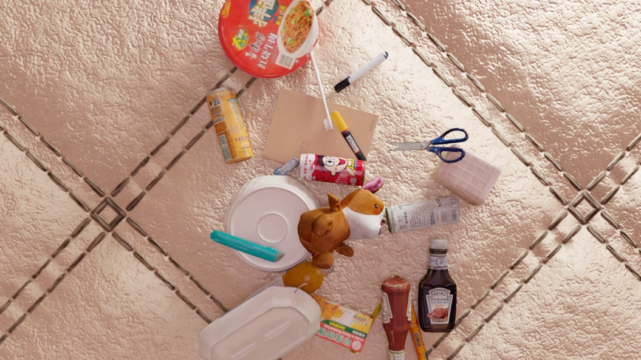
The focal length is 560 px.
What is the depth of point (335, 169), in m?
1.101
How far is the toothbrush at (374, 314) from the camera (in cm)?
117.7
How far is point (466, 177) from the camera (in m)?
1.087
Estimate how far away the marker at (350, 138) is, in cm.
114.2
